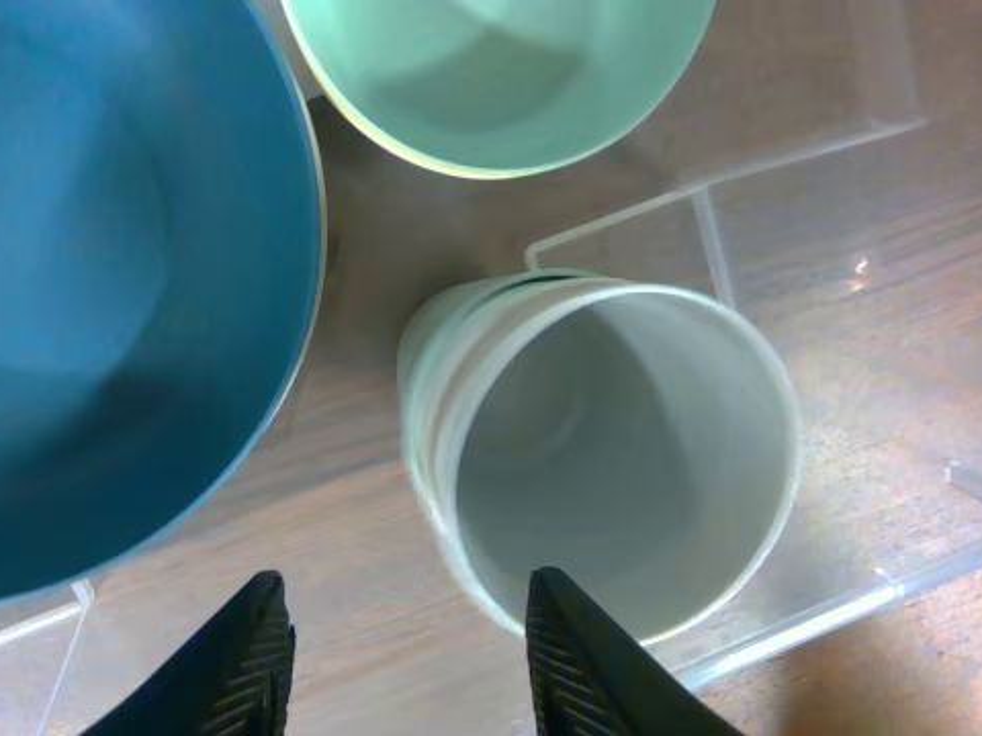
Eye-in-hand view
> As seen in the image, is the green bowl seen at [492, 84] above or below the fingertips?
Above.
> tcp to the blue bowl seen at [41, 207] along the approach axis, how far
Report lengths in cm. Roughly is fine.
14 centimeters.
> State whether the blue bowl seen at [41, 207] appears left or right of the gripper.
Left.
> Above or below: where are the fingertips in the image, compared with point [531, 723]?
Above.
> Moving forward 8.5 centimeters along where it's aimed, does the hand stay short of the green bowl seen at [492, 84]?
Yep.
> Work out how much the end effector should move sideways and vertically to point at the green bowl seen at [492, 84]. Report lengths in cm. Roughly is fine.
3 centimeters right / 6 centimeters up.
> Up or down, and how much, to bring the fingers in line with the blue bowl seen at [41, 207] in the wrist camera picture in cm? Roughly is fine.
3 centimeters up.
